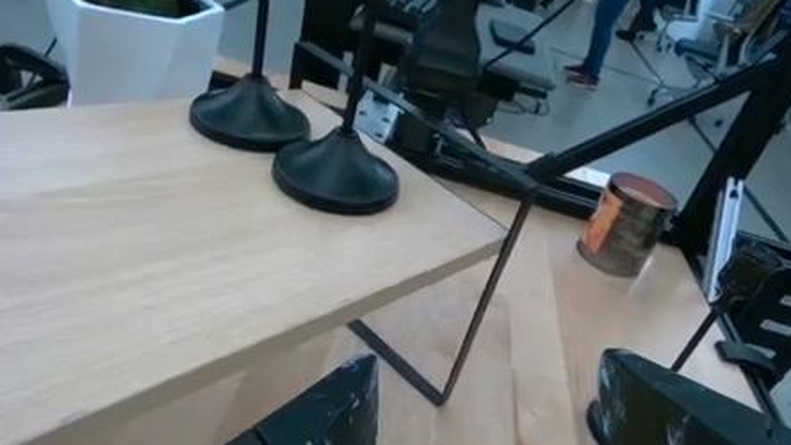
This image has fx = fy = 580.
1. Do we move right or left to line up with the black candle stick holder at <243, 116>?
left
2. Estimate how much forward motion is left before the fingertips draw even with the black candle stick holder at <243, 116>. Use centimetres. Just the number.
23.1
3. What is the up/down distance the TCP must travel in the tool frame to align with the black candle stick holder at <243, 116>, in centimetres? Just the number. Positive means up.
+2.7
